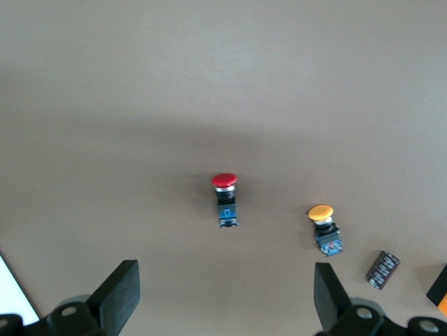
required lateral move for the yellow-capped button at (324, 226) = Right
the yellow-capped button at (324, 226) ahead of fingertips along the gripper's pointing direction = 31.2 centimeters
